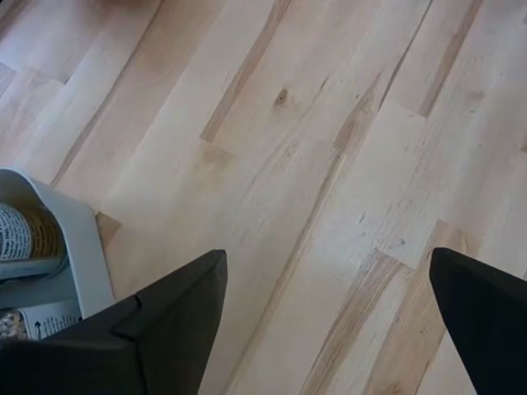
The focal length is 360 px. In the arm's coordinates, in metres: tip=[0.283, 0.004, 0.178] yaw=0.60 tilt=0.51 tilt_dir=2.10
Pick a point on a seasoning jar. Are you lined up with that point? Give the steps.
Seasoning jar: pixel (2, 237)
Where the gripper would land: (302, 261)
Gap right in the picture ~ -0.188 m
Gap up in the picture ~ 0.015 m
Picture right, in the arm's axes = (cos(yaw), sin(yaw)) = (cos(0.60), sin(0.60)) = (0.825, 0.565)
Picture up, in the arm's axes = (-sin(yaw), cos(yaw)) = (-0.565, 0.825)
Move = gap right * picture right + gap up * picture up = -0.188 * (0.825, 0.565) + 0.015 * (-0.565, 0.825) = (-0.164, -0.094) m
Goal = tip + move = (0.283, 0.004) + (-0.164, -0.094) = (0.119, -0.090) m
Length of the move = sqrt((-0.164)**2 + (-0.094)**2) = 0.189 m
Lined up (within 0.02 m)? 0.189 >= 0.02, so no
